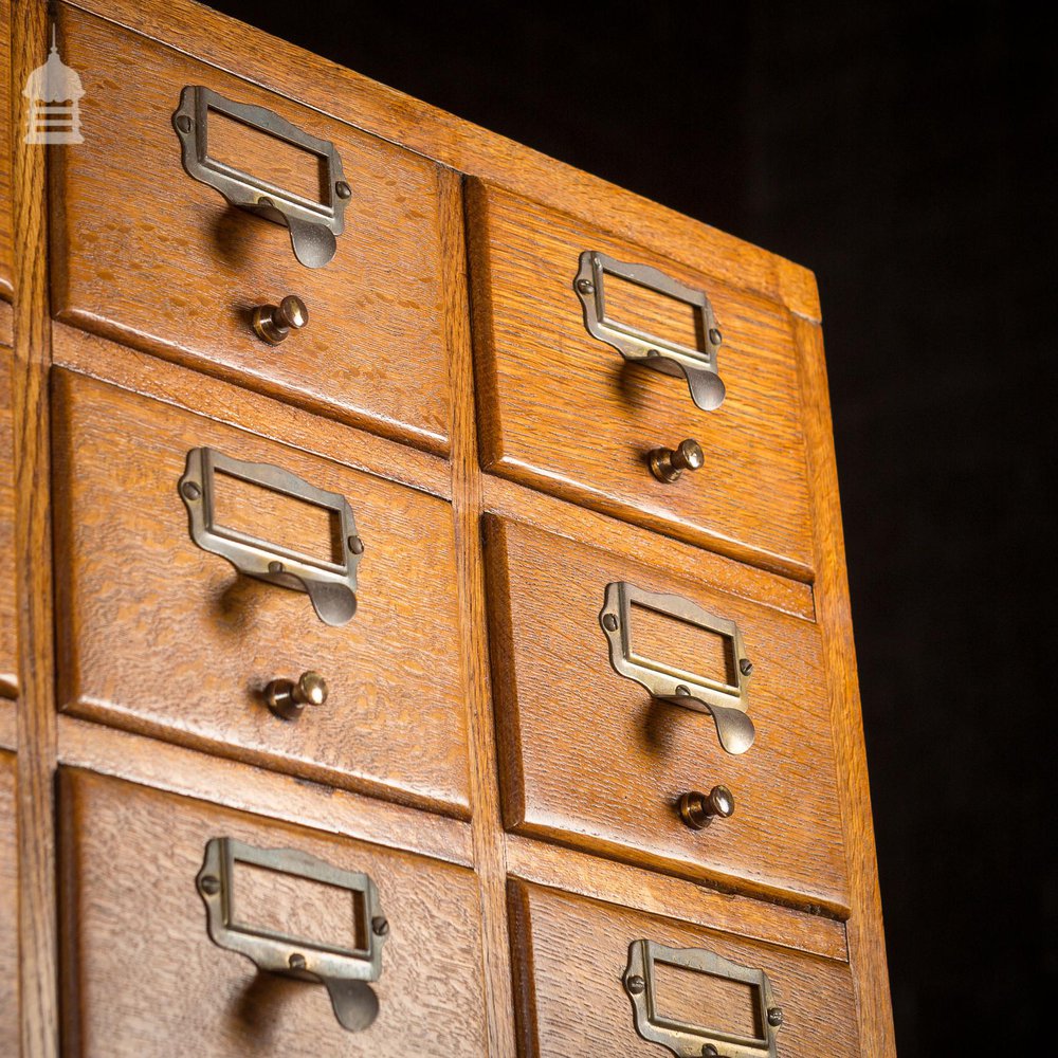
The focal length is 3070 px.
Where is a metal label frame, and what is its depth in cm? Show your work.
Position in the image: (255, 188)
Edges: (181, 102), (340, 233)
Span in the image = sqrt((340 - 181)**2 + (233 - 102)**2) = 206 px
True span ~ 8.1 cm
Distance = focal length * true span / span in the image = 3070 * 8.1 / 206 = 120.7 cm
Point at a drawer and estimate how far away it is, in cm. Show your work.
Position in the image: (253, 627)
Edges: (53, 462), (466, 748)
Span in the image = sqrt((466 - 53)**2 + (748 - 462)**2) = 502 px
True span ~ 18.6 cm
Distance = focal length * true span / span in the image = 3070 * 18.6 / 502 = 113.7 cm
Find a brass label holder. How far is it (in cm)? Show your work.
Position in the image: (298, 950)
Edges: (205, 857), (377, 997)
Span in the image = sqrt((377 - 205)**2 + (997 - 857)**2) = 222 px
True span ~ 7.8 cm
Distance = focal length * true span / span in the image = 3070 * 7.8 / 222 = 107.9 cm
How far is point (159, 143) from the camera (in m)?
1.190
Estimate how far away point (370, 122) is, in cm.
128.7
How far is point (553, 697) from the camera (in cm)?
123.2
